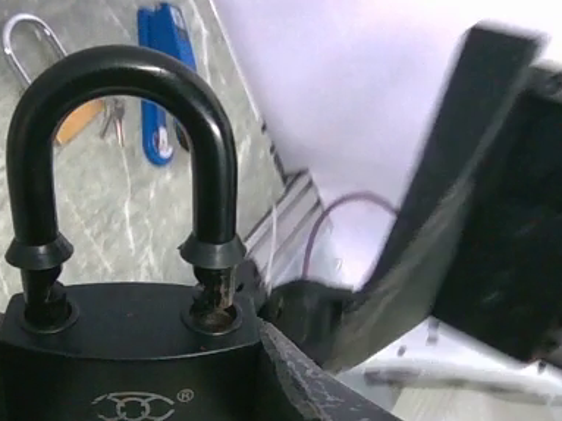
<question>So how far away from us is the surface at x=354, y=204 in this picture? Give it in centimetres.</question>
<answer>The surface at x=354, y=204 sits about 85.4 cm away.</answer>
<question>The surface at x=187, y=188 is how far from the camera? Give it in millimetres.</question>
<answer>637 mm or so.</answer>
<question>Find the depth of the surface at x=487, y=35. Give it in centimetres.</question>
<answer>21.6 cm from the camera.</answer>
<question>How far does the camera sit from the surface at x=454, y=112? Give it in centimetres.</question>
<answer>Depth: 20.9 cm.</answer>
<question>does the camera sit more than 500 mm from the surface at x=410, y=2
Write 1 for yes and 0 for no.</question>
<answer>1</answer>
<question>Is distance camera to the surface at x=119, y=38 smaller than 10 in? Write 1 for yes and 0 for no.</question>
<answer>0</answer>
